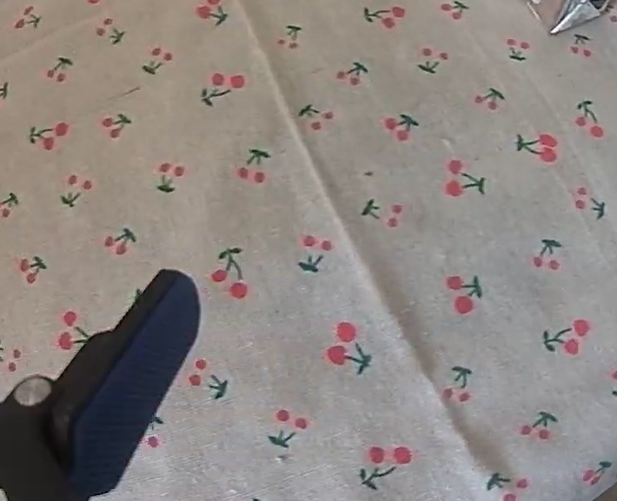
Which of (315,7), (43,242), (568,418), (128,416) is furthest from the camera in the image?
(315,7)

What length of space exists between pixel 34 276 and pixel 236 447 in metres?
0.097

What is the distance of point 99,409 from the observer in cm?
8.0

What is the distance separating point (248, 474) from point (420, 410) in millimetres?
61

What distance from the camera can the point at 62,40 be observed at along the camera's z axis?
21.5 cm

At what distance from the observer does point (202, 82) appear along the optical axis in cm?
20.7

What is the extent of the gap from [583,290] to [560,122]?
7.0 cm

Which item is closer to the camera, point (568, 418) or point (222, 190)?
point (568, 418)

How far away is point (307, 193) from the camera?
0.633 feet

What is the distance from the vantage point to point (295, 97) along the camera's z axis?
203 millimetres

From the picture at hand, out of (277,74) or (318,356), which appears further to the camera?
(277,74)

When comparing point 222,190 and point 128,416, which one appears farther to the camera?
point 222,190

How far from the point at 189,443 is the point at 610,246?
6.66 inches

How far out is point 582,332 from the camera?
0.174 m

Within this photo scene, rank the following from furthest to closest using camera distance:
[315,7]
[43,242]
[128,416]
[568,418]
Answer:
[315,7], [43,242], [568,418], [128,416]

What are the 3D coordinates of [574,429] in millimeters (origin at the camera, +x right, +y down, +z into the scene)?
(85, 65, 159)

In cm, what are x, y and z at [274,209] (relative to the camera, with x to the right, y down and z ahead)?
(-1.2, -1.4, 19.2)

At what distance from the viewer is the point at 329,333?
180 mm

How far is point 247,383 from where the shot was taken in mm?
176

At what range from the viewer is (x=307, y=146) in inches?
7.78

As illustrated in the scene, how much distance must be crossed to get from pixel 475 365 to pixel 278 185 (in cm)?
9.4

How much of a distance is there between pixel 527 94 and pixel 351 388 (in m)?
0.136

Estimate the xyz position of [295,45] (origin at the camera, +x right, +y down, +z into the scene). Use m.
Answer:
(-0.007, -0.084, 0.210)
